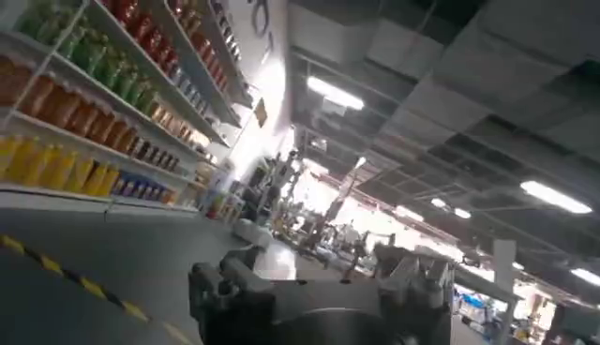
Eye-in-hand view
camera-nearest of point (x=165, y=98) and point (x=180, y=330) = point (x=180, y=330)
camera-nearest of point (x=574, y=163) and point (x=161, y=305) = point (x=161, y=305)
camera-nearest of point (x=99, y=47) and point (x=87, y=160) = point (x=99, y=47)
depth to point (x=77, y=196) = 1.97 metres
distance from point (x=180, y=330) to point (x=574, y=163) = 6.12 metres
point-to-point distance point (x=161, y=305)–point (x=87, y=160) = 1.18 metres
